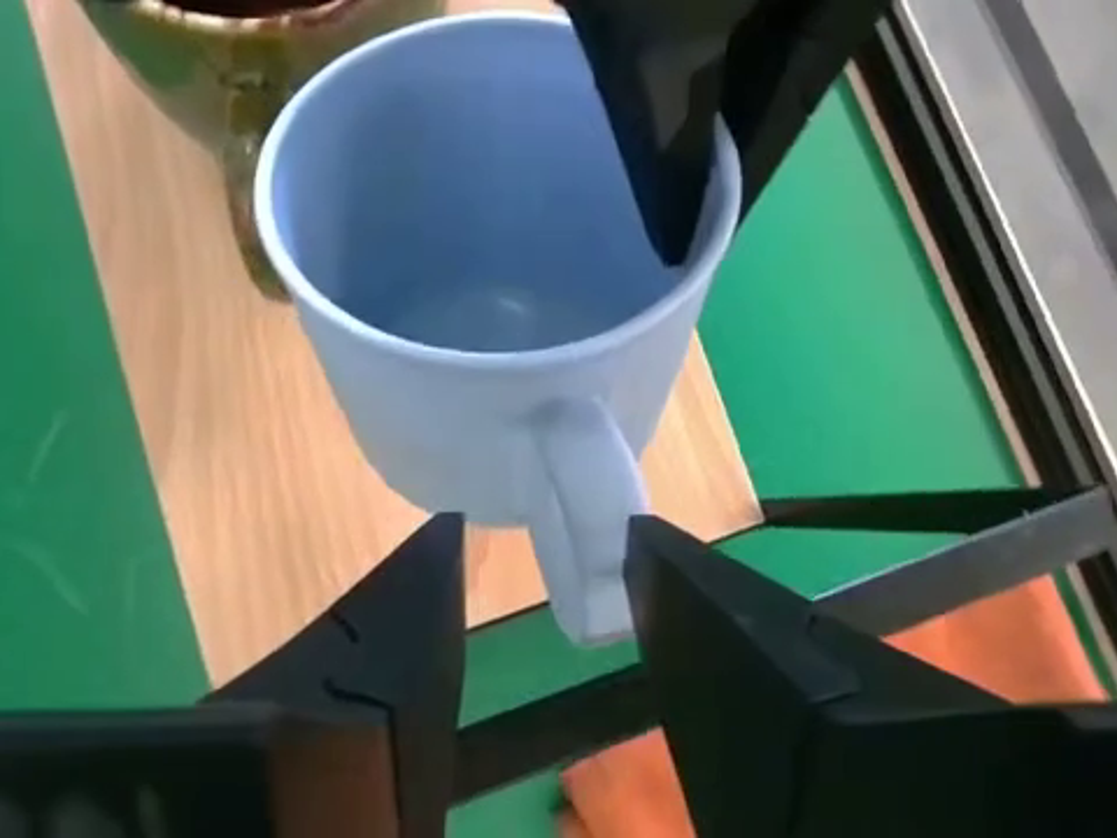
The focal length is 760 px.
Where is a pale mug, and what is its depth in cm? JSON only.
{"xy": [494, 310], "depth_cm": 19.1}
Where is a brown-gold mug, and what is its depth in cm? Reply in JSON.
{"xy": [222, 57], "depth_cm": 16.0}
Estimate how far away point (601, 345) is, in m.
0.117
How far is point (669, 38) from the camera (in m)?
0.114
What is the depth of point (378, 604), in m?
0.076
